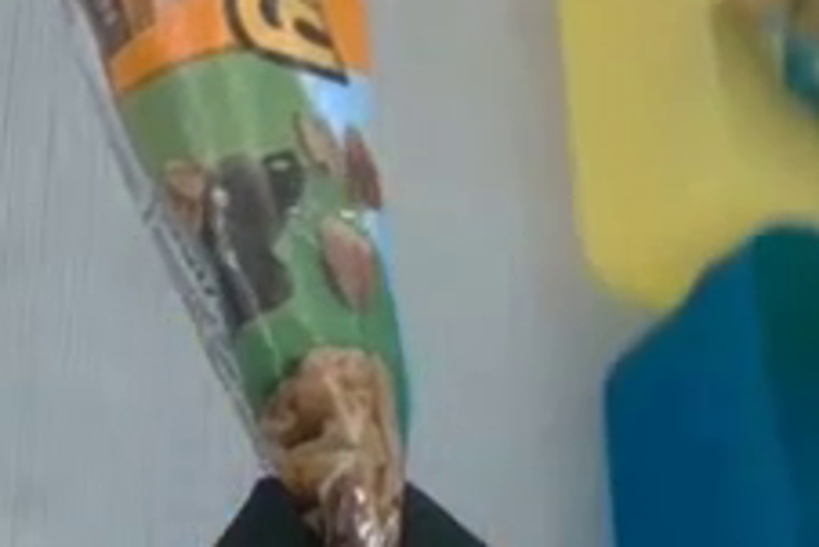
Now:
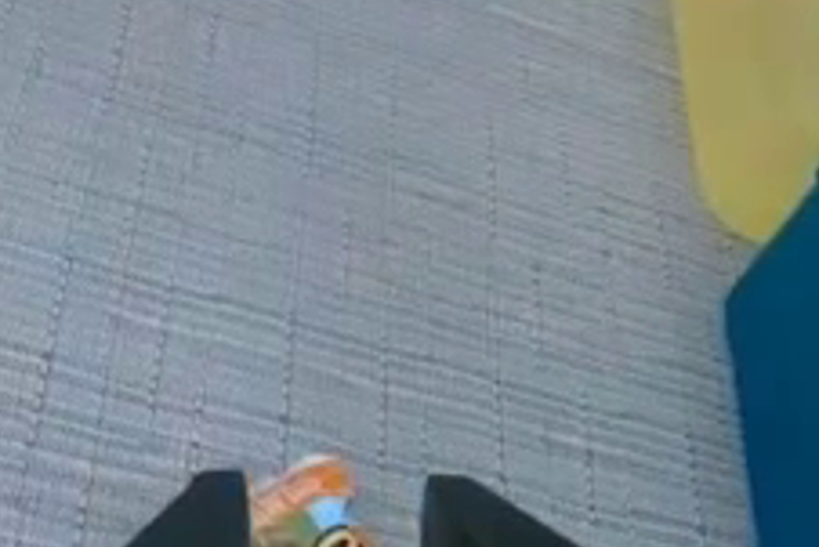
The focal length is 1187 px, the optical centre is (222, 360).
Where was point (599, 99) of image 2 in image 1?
[478, 145]
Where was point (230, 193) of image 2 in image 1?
[73, 355]
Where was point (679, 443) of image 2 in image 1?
out of view
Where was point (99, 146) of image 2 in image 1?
out of view
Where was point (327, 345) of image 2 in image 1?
[184, 524]
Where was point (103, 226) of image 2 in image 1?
out of view
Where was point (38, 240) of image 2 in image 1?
out of view
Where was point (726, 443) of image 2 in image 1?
out of view
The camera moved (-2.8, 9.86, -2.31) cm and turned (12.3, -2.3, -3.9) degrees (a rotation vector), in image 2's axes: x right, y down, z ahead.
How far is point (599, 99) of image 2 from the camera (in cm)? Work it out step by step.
Same point in image 1: (478, 145)
Lens distortion: small
With the camera's turn undone = (478, 145) rotated by (-12.3, 2.3, 3.9) degrees = (530, 421)
Parallax in y = 421 − 99 = 322 px
Pixels from centre = 421 − 360 = 61 px
Depth = (focal length × move down − pixels from centre × move ahead) ÷ parallax = (1187 × 9.86 − 61 × (-2.31)) ÷ 322 = (11703.82 − (-140.91)) ÷ 322 = 11844.73 ÷ 322 = 36.8 cm
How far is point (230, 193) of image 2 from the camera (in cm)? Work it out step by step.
Same point in image 1: (73, 355)
Lens distortion: small
With the camera's turn undone = (73, 355) rotated by (-12.3, 2.3, 3.9) degrees = (111, 604)
Parallax in y = 604 − 193 = 411 px
Pixels from centre = 604 − 360 = 244 px
Depth = (focal length × move down − pixels from centre × move ahead) ÷ parallax = (1187 × 9.86 − 244 × (-2.31)) ÷ 411 = (11703.82 − (-563.64)) ÷ 411 = 12267.46 ÷ 411 = 29.8 cm
